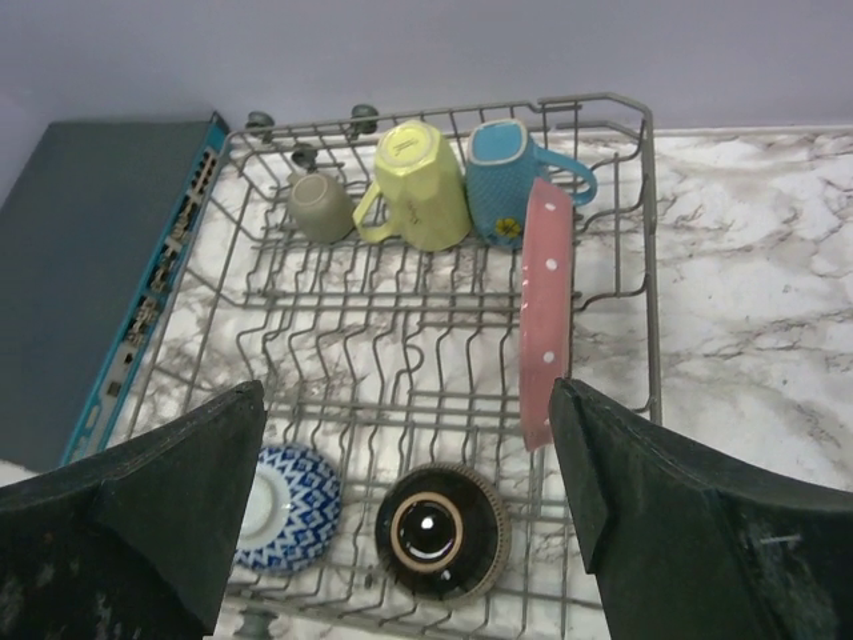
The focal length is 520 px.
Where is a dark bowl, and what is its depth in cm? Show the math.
Location: (443, 520)
Edges: (395, 484), (494, 583)
Apparent size = √((494 − 395)² + (583 − 484)²) = 140 px
Real size ≈ 10.4 cm
Depth = focal length × real size ÷ apparent size = 520 × 10.4 ÷ 140 = 38.6 cm
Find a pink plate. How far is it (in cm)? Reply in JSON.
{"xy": [549, 227], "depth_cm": 31.3}
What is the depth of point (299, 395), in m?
0.526
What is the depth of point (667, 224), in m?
0.500
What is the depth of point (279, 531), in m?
0.420
